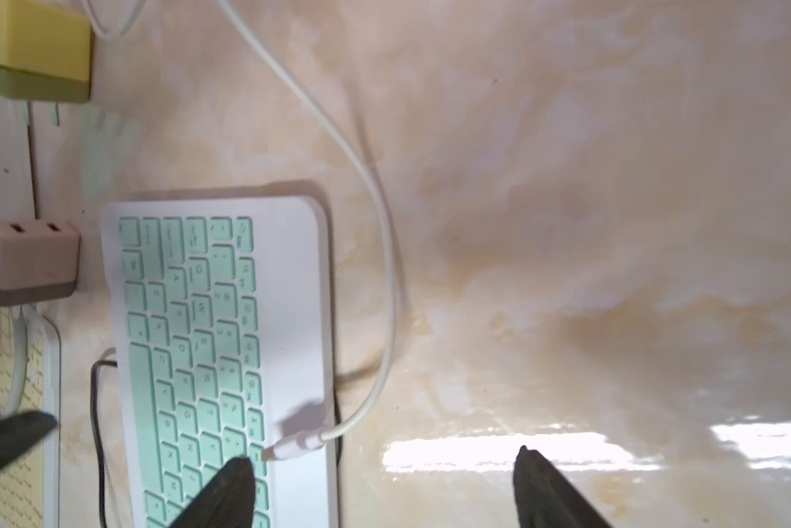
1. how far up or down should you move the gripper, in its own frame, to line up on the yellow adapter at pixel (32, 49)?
3.7in up
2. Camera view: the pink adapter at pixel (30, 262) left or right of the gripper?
left
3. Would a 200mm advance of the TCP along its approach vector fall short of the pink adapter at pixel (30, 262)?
no
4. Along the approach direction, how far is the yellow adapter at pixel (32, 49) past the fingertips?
6.4in
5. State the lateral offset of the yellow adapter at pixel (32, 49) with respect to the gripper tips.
7.4in to the left
